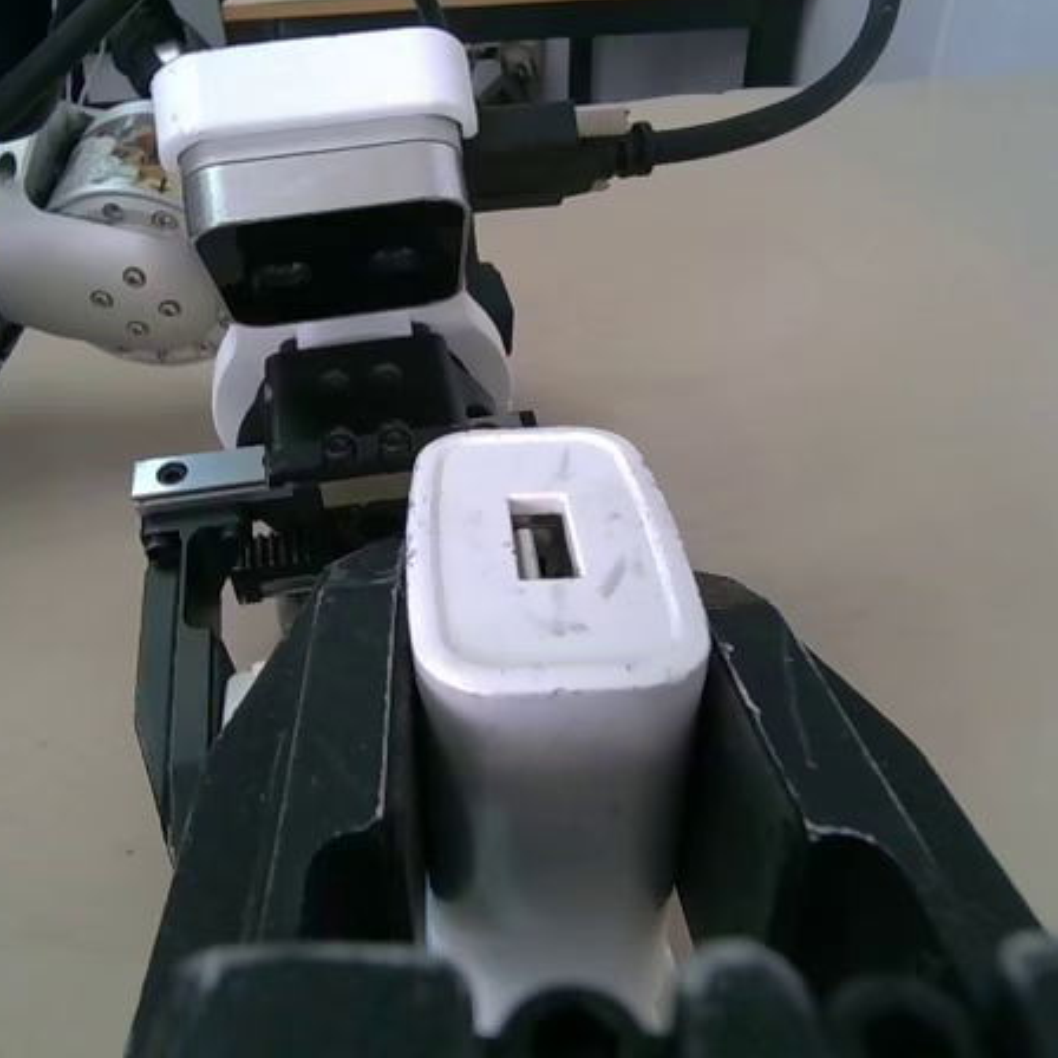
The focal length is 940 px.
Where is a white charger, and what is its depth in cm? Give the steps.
Position in the image: (560, 631)
Edge pixels: (430, 737), (692, 724)
Span in pixels = sqrt((692 - 430)^2 + (737 - 724)^2) = 262 px
True span: about 2.0 cm
Depth = focal length * true span / span in pixels = 940 * 2.0 / 262 = 7.2 cm
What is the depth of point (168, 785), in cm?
14.4
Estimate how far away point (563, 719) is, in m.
0.067
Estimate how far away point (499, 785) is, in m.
0.070
